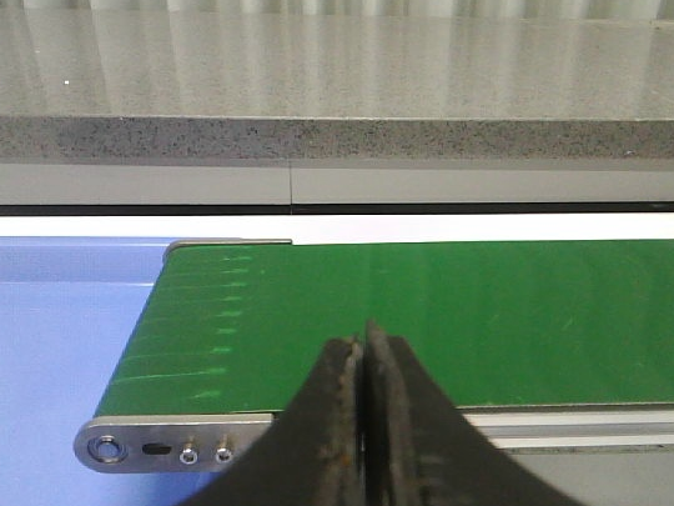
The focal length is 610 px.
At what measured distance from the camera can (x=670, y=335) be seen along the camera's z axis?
0.307 m

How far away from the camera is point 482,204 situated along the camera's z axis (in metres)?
0.597

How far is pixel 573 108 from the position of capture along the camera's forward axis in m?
0.568

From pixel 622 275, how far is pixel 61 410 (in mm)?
334

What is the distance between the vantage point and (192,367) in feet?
0.953

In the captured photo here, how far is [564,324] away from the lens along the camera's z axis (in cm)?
31.5

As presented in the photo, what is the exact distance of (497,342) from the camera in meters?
0.303

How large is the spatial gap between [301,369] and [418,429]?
0.212 meters

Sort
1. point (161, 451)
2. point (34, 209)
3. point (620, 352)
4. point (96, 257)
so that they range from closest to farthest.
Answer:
point (161, 451) < point (620, 352) < point (96, 257) < point (34, 209)

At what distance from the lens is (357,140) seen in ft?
1.807

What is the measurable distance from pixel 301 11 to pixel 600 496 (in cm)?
91.5

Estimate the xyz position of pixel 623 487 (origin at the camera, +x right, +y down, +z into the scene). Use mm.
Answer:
(144, 118, 308)

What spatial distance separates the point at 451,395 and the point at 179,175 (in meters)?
0.391

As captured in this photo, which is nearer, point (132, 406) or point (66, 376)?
point (132, 406)

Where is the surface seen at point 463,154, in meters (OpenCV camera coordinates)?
(0.117, -0.091, 0.558)

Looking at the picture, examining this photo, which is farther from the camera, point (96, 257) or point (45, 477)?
point (96, 257)

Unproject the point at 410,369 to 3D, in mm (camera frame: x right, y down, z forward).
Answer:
(12, 19, 102)

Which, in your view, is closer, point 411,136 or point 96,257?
point 96,257

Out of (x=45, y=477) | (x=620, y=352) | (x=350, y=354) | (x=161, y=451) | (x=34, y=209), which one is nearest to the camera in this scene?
(x=350, y=354)

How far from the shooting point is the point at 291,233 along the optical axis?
0.548 meters

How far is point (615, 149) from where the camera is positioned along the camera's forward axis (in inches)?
21.89

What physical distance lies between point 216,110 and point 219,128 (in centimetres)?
2.4

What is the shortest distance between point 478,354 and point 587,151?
0.340 m
